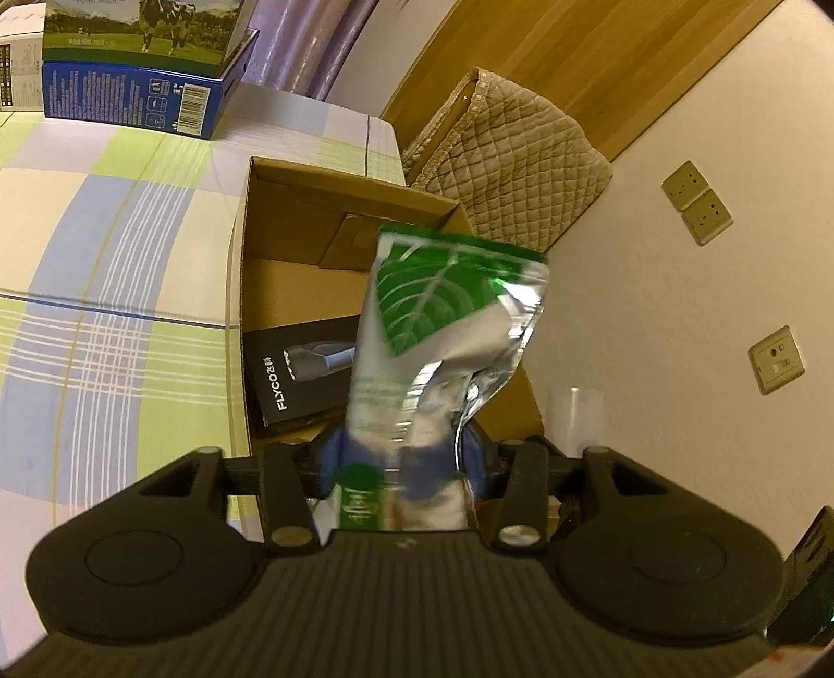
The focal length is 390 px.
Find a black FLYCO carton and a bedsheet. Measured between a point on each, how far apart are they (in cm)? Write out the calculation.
Black FLYCO carton: pixel (296, 370), depth ≈ 30.0 cm
Bedsheet: pixel (105, 271), depth ≈ 29.0 cm
Difference across the image ≈ 22.1 cm
Depth difference = 30.0 - 29.0 = 1.0 cm
Total distance = √(difference across the image² + depth difference²) = √(22.1² + 1.0²) = 22.1 cm
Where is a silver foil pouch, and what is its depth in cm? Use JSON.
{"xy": [448, 324], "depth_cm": 12.6}
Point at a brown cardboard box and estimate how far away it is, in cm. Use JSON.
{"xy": [292, 271], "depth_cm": 39.8}
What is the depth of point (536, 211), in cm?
79.4
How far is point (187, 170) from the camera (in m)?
0.39
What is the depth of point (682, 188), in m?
0.59
